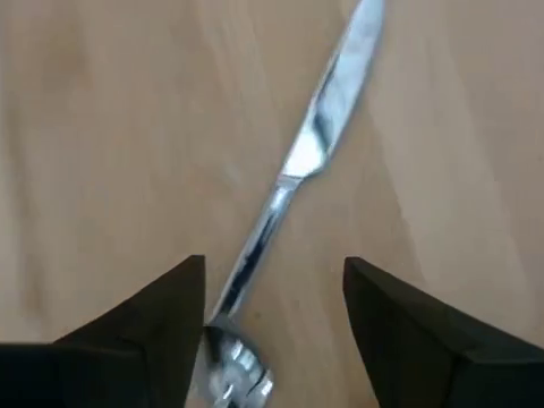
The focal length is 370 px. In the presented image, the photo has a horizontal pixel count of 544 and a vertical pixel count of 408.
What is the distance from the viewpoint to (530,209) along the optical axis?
182 millimetres

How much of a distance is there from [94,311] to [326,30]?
0.19 m

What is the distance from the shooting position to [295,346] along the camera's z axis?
176mm

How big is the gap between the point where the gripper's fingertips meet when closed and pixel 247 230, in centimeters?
7.5

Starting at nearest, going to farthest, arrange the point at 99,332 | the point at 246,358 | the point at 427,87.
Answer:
the point at 99,332 → the point at 246,358 → the point at 427,87

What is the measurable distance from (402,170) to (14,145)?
20.8 centimetres

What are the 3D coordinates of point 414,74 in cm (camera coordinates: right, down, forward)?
(7.1, -6.6, 19.1)

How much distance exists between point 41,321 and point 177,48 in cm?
16.2

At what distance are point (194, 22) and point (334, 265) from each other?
150 millimetres

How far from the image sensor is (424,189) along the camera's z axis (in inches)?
7.24

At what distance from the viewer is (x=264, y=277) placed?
0.591 ft

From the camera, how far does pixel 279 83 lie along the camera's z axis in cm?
19.2

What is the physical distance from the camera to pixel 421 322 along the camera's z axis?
7.1 cm

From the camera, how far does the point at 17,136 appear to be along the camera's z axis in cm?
19.2

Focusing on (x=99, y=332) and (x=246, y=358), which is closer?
(x=99, y=332)

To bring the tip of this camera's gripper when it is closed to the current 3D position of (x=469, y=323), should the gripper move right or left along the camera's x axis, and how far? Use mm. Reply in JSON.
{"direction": "right", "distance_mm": 35}

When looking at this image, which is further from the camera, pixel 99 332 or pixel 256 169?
pixel 256 169

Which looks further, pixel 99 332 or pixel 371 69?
pixel 371 69

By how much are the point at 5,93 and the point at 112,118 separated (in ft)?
0.22

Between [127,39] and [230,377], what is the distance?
18.6cm

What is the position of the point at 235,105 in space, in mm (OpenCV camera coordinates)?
(-20, -51, 191)

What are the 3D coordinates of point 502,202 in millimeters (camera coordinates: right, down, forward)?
(109, -1, 182)

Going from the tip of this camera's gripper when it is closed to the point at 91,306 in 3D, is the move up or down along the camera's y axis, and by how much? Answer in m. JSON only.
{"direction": "down", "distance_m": 0.034}

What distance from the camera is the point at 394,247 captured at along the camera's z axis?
0.18m

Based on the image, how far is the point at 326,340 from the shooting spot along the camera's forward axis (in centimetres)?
17.6

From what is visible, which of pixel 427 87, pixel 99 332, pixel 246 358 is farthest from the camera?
pixel 427 87

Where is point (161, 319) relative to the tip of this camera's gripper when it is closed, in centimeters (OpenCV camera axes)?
(-2.1, 0.2, -4.6)
